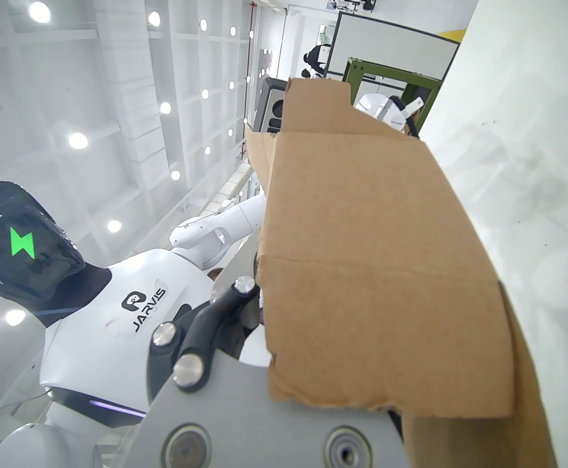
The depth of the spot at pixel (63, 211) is 11.8 feet.
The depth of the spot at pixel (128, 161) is 14.8 feet.
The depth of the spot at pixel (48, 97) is 9.8 feet.
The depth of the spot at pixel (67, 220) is 12.1 feet.
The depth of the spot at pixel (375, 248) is 0.2 feet.
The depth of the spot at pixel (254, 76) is 22.1 feet.
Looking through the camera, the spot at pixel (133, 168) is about 15.0 feet away.
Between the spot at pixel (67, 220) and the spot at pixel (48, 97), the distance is 6.7 feet.
